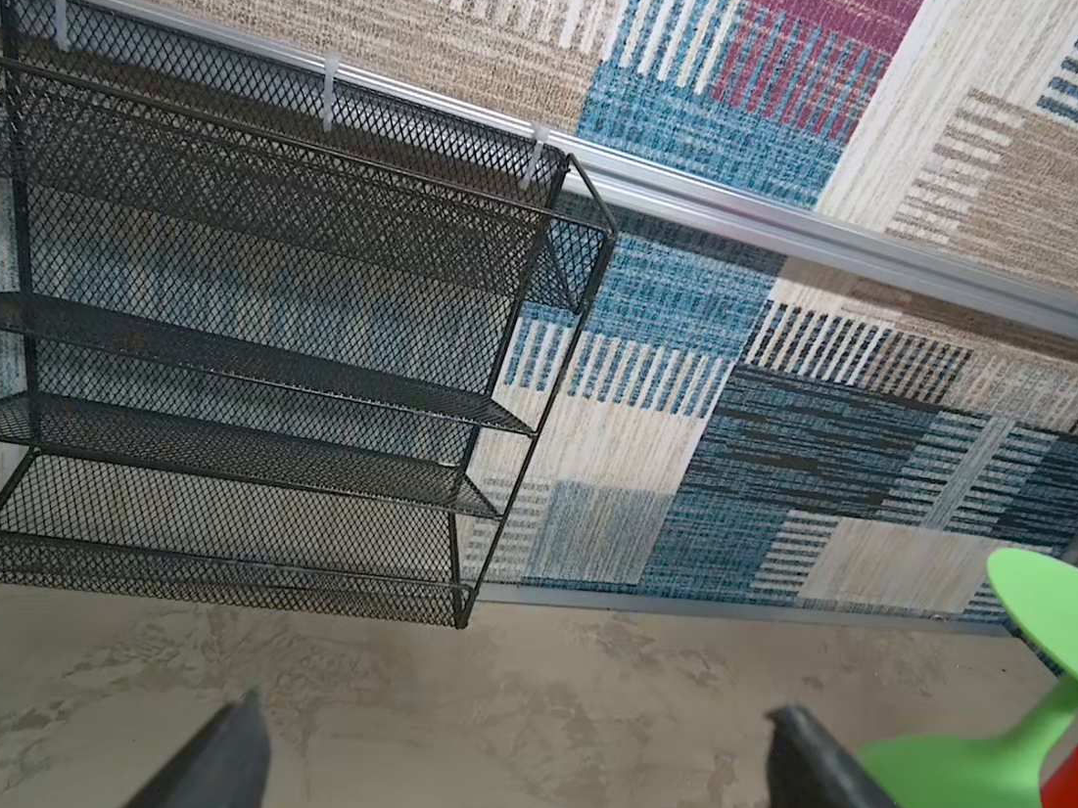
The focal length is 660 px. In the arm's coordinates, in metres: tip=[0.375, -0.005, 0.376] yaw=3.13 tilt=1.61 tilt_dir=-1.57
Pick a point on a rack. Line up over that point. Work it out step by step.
Rack: at (221, 377)
Spot straight below the gripper: below the picture
Gap right in the picture ≈ -0.174 m
Gap up in the picture ≈ 0.357 m
Picture right, in the arm's axes = (cos(yaw), sin(yaw)) = (cos(3.13), sin(3.13)) = (-1.000, 0.012)
Picture up, in the arm's axes = (-sin(yaw), cos(yaw)) = (-0.012, -1.000)
Move = gap right · picture right + gap up · picture up = -0.174 · (-1.000, 0.012) + 0.357 · (-0.012, -1.000) = (0.170, -0.359) m
Target = tip + move = (0.375, -0.005) + (0.170, -0.359) = (0.545, -0.364) m
Distance to move = √(0.170² + (-0.359)²) = 0.397 m
Lined up already (within 0.02 m)? 0.397 ≥ 0.02, so no
